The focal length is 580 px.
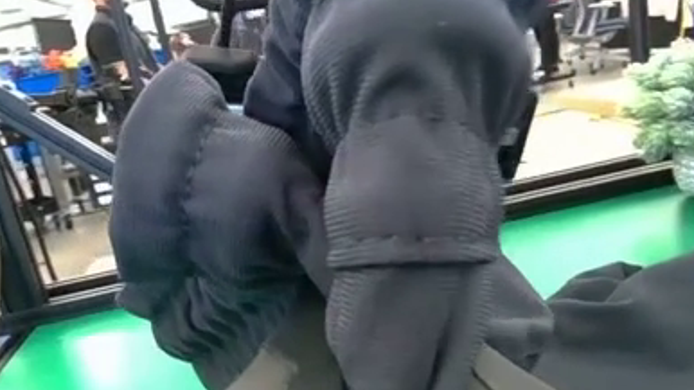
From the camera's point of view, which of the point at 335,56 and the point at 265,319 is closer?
the point at 335,56

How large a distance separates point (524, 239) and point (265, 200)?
0.446m

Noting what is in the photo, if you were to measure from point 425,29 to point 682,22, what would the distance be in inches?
170.10

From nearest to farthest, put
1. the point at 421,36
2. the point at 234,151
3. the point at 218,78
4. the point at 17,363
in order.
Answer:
the point at 421,36, the point at 234,151, the point at 218,78, the point at 17,363

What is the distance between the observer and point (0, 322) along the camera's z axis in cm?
49.4

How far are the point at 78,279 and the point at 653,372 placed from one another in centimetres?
49.0

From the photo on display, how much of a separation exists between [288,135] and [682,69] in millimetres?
476

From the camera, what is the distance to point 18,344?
1.564 ft

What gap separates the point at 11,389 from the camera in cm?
40.3

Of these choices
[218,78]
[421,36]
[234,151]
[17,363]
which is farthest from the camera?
[17,363]

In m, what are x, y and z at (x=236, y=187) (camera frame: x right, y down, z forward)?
(-0.019, -0.001, 0.099)

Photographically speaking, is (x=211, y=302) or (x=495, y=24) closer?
(x=495, y=24)

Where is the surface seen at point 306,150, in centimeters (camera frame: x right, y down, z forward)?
(-0.7, -0.8, 10.2)

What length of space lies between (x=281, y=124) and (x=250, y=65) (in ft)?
0.682

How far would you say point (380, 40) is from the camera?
0.247 ft

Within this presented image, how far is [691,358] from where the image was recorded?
282 millimetres

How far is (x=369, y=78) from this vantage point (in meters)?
0.077

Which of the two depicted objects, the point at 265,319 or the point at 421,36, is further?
the point at 265,319

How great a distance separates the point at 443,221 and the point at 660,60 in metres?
0.518

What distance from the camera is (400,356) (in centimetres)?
6.9

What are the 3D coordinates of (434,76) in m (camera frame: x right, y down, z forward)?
(0.011, -0.015, 0.075)

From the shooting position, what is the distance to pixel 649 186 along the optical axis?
577 mm

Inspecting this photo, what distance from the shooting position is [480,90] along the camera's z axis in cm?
7.6
